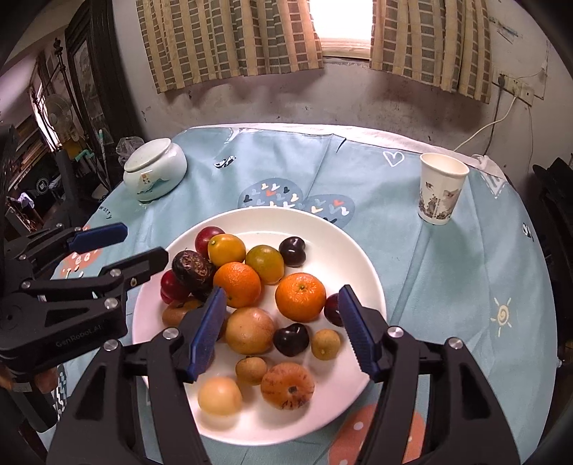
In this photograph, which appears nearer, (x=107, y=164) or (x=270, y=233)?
(x=270, y=233)

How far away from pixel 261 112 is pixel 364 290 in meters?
0.994

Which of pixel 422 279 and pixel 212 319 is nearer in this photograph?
pixel 212 319

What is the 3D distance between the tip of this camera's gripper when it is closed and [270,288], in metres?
0.101

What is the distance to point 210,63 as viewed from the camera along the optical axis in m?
0.753

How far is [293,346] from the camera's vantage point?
166 millimetres

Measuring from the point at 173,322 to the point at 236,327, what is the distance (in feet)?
0.201

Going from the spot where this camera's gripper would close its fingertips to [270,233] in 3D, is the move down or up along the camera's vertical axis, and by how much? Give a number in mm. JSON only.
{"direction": "up", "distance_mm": 36}

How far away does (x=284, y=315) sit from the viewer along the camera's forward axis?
189 mm

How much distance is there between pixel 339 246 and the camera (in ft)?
0.745

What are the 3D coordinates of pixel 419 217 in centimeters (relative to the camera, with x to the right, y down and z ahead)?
(18.8, -2.2, 26.4)

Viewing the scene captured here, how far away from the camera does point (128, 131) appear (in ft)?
3.667

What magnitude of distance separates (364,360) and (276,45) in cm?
89.7

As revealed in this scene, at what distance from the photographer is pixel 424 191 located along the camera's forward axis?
0.792 ft

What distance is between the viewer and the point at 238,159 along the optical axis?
1.315 ft

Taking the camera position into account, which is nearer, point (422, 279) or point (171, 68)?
point (422, 279)

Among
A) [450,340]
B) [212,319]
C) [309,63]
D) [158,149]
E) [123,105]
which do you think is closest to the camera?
[450,340]

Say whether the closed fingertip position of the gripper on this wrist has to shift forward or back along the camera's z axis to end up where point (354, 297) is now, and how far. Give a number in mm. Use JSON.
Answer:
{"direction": "back", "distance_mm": 27}

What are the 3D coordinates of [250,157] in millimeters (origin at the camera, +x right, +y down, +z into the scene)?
(-64, -146, 403)

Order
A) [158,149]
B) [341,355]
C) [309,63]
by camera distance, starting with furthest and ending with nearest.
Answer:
1. [309,63]
2. [158,149]
3. [341,355]

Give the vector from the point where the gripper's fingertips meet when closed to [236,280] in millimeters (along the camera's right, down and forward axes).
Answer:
(-42, 4, 54)

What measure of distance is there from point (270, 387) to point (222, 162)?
38.9 cm

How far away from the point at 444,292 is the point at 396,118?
2.704 ft

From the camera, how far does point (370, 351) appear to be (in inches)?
2.74

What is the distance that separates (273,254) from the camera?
0.713 ft

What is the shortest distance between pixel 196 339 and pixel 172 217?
301 millimetres

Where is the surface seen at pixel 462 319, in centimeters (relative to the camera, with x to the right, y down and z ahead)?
(19.3, 9.2, 16.5)
